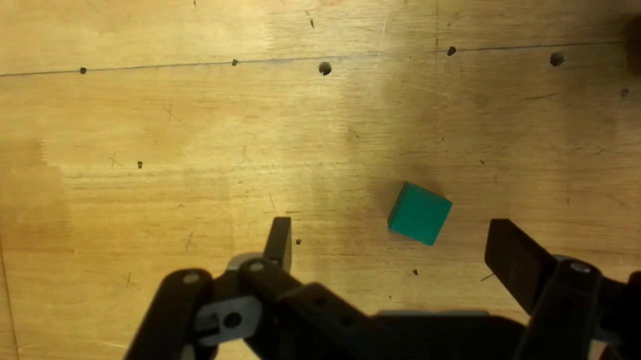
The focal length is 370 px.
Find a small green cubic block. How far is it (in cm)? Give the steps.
Pixel: (419, 213)
Edge pixels: (395, 203), (442, 224)
Apparent size = sqrt((442 - 395)^2 + (224 - 203)^2) = 51 px
Physical size: about 3.5 cm
Distance from the camera = focal length * physical size / apparent size = 370 * 3.5 / 51 = 25.4 cm
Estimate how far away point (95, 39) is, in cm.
29.2
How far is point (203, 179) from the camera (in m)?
0.295
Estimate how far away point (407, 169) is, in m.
0.273
